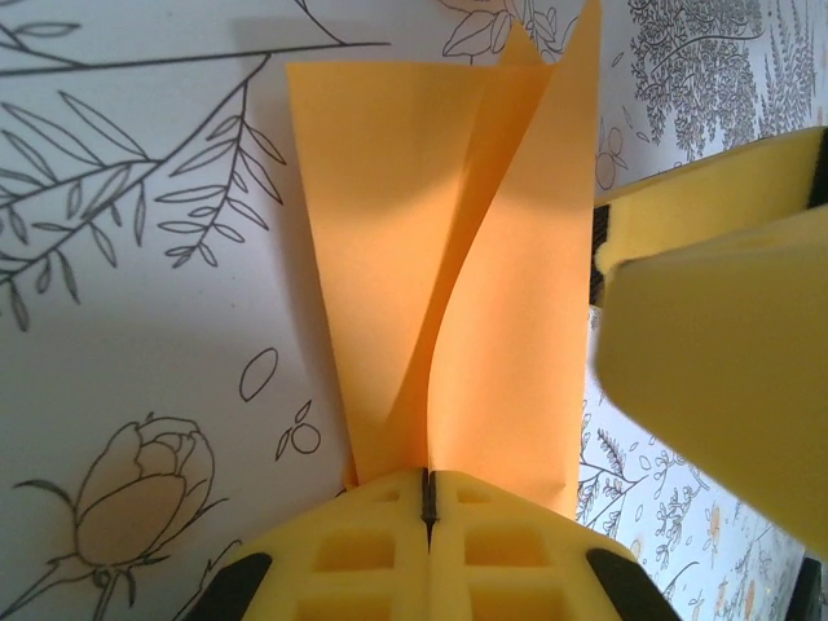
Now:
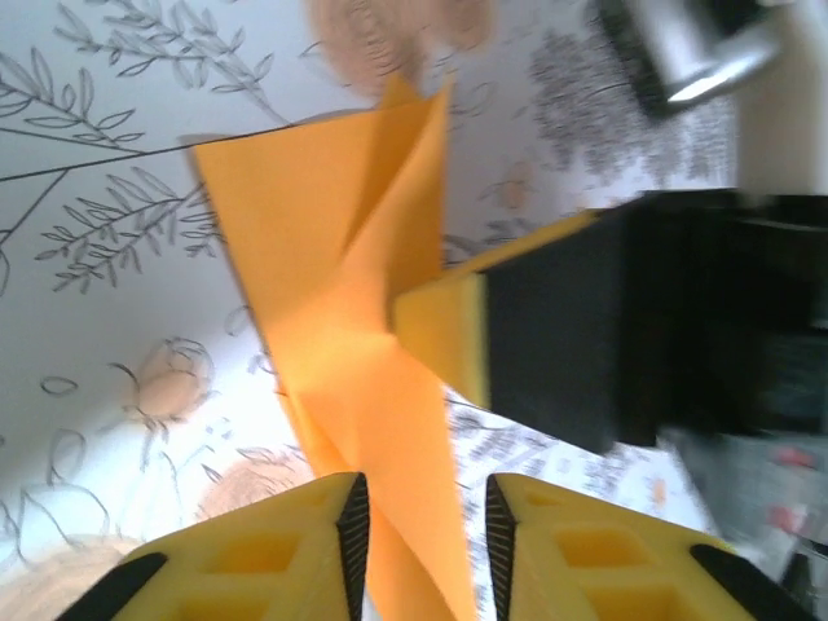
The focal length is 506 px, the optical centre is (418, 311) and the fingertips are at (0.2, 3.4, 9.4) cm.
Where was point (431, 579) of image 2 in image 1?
out of view
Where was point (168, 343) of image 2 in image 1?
[136, 426]
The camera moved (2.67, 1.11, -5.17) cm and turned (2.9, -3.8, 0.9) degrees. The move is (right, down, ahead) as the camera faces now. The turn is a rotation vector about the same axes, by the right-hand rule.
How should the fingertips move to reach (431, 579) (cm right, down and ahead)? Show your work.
Match in image 1: out of view, so can't triangulate
Estimated depth ≈ 16.8 cm
Right of the camera = (x - centre x) · depth / focal length = (431 - 418) · 16.8 / 506 = 0.4 cm
Down from the camera = (y - centre y) · depth / focal length = (579 - 311) · 16.8 / 506 = 8.9 cm
Offset = (right, down, depth) - fingertips = (0.4, 8.9, 16.8) - (0.2, 3.4, 9.4) = (0.2, 5.5, 7.4) cm
Between the fingers? no
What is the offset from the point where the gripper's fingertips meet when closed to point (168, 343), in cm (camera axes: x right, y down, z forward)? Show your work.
Match in image 1: (136, 426)
Lens distortion: small
Without the rotation = (136, 426) rotated by (-2.9, 3.8, -0.9) degrees = (177, 453)
Disparity in y = 453 - 343 = 110 px
Pixels from centre = 453 - 311 = 142 px
Depth = (focal length · move down - pixels from centre · move ahead) / disparity = (506 · 1.11 - 142 · (-5.17)) / 110 = (561.66 - (-734.14)) / 110 = 1295.8 / 110 = 11.8 cm
Right of the camera = (x - centre x) · depth / focal length = (168 - 418) · 11.8 / 506 = -5.8 cm
Down from the camera = (y - centre y) · depth / focal length = (343 - 311) · 11.8 / 506 = 0.7 cm
Offset = (right, down, depth) - fingertips = (-5.8, 0.7, 11.8) - (0.2, 3.4, 9.4) = (-6.0, -2.7, 2.4) cm
Between the fingers? no
